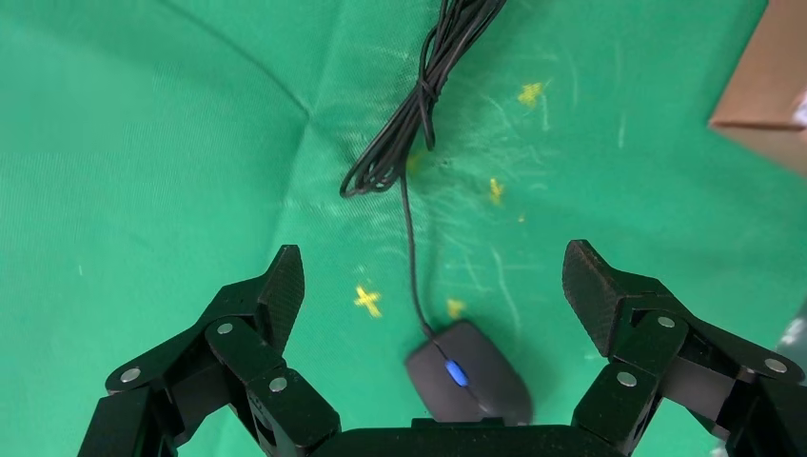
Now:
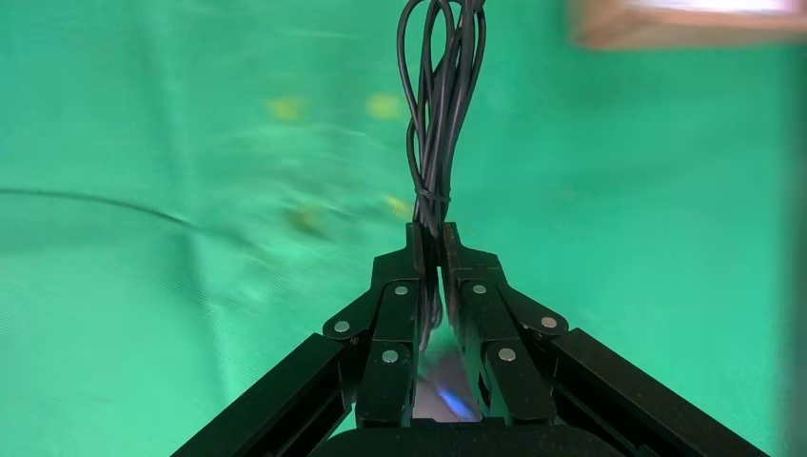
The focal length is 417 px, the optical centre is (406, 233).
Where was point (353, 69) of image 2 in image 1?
[524, 43]
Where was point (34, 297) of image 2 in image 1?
[135, 116]
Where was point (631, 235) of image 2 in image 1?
hidden
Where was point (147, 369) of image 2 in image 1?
[203, 235]
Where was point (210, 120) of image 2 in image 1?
[379, 26]
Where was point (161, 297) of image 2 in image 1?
[250, 173]
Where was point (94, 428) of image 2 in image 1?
[130, 268]
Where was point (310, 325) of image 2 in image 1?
[367, 261]
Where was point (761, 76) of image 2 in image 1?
out of view
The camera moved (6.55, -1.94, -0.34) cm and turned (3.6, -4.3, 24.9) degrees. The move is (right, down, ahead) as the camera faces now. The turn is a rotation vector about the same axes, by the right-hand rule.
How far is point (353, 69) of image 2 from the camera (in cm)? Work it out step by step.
Match in image 1: (524, 43)
Lens distortion: small
Without the rotation = (524, 43) rotated by (-3.6, 4.3, -24.9) degrees = (468, 33)
Parallax in x = 468 − 353 = 115 px
Pixels from centre = 468 − 406 = 62 px
Depth = (focal length × move right − pixels from centre × move ahead) / parallax = (417 × 6.55 − 62 × (-0.34)) / 115 = (2731.35 − (-21.08)) / 115 = 2752.43 / 115 = 23.9 cm
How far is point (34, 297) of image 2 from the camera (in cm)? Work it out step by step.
Match in image 1: (135, 116)
Lens distortion: small
Without the rotation = (135, 116) rotated by (-3.6, 4.3, -24.9) degrees = (161, 259)
Parallax in x = 161 − 34 = 127 px
Pixels from centre = 161 − 406 = -245 px
Depth = (focal length × move right − pixels from centre × move ahead) / parallax = (417 × 6.55 − (-245) × (-0.34)) / 127 = (2731.35 − 83.3) / 127 = 2648.05 / 127 = 20.9 cm
